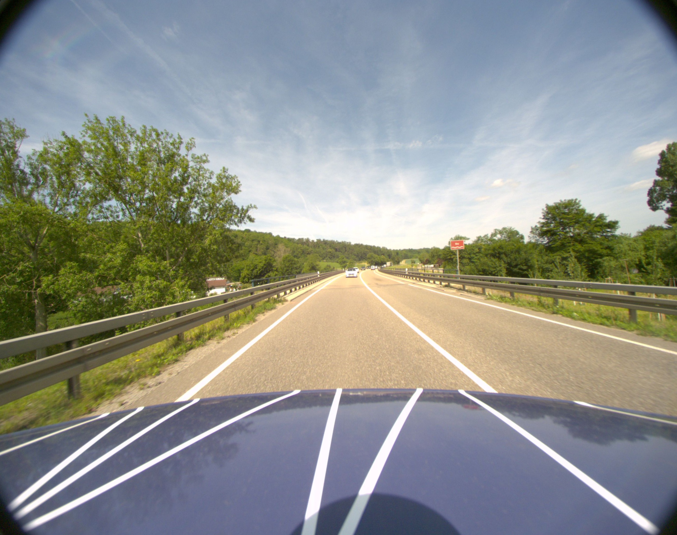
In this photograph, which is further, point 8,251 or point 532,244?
point 532,244

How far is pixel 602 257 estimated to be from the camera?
43.2 meters

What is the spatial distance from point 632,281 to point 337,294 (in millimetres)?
51204

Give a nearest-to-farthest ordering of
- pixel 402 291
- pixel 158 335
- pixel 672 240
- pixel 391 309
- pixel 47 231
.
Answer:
pixel 158 335 < pixel 391 309 < pixel 402 291 < pixel 47 231 < pixel 672 240

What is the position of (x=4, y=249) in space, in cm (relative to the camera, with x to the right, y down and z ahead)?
(-2985, -182, 2115)

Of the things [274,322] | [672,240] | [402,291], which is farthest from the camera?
[672,240]

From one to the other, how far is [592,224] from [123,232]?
71508 mm

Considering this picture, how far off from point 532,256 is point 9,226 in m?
61.8

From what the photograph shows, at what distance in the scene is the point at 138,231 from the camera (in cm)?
2465

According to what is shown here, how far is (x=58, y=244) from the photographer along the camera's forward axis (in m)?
24.0

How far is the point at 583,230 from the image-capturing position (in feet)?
144

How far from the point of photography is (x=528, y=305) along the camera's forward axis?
885 cm

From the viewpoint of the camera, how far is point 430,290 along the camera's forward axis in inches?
618

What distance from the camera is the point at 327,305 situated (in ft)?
34.5

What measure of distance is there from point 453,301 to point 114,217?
30244 millimetres

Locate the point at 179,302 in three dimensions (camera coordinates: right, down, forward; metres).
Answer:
(-15.90, 3.23, 23.53)

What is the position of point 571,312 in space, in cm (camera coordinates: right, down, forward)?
(715, 132, 733)

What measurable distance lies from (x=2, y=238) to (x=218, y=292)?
204ft

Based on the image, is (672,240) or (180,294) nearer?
(180,294)

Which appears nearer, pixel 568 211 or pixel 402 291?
pixel 402 291

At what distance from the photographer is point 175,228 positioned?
27.3 m

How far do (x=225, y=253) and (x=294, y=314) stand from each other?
104ft

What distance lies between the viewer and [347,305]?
33.5 feet
